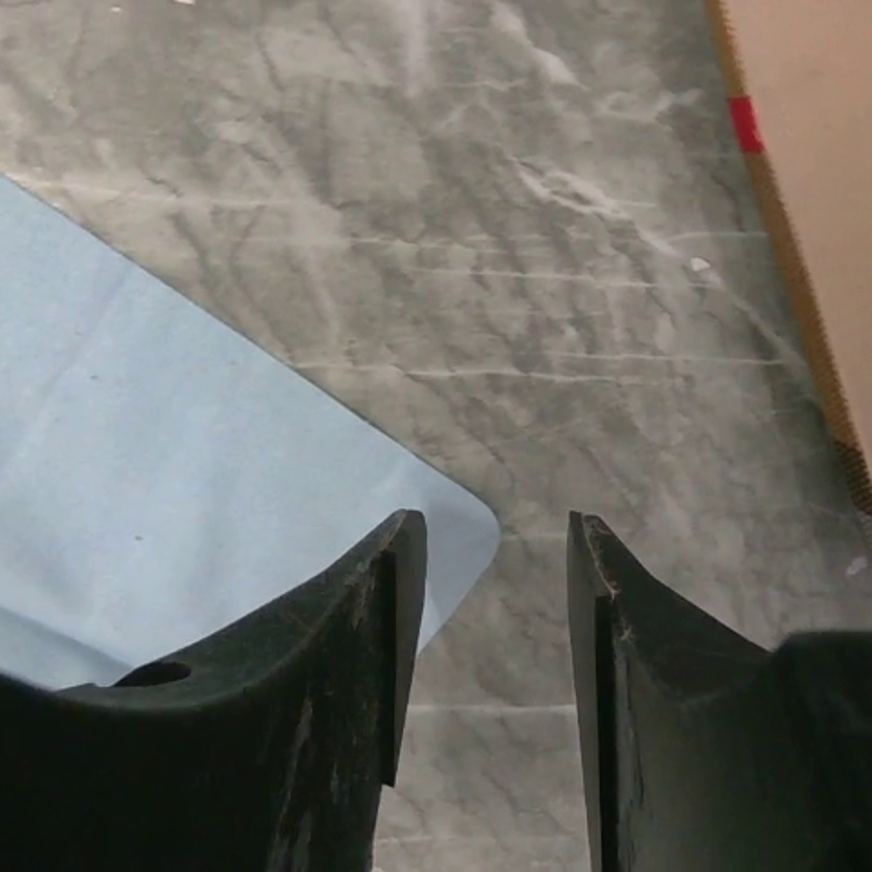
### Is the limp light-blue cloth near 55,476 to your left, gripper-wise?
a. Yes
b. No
a. Yes

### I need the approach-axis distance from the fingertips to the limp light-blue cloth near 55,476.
0.6cm

